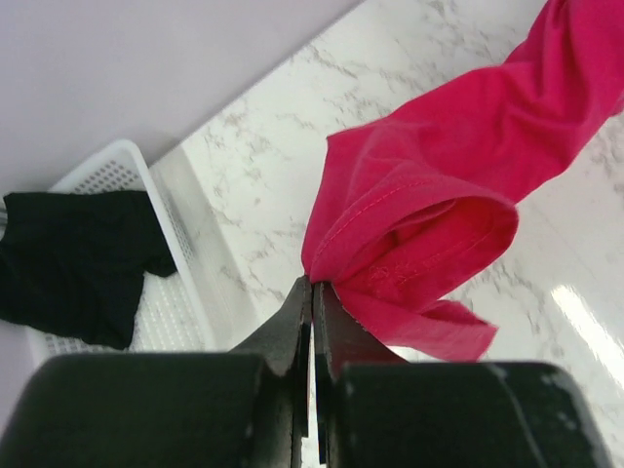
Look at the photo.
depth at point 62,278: 566 millimetres.
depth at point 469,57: 502 millimetres.
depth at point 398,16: 546 millimetres.
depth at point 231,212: 577 millimetres.
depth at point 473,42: 503 millimetres.
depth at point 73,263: 577 millimetres.
